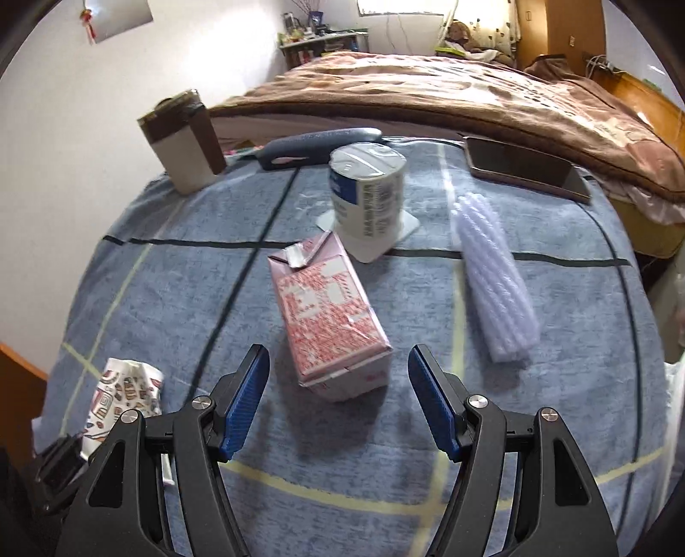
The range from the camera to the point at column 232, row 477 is 4 inches.
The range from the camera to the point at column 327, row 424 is 5 inches.
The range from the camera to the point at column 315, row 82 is 29 inches.
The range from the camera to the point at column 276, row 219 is 9 inches.
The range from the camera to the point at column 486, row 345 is 5 inches.
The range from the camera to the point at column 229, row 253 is 8 inches.
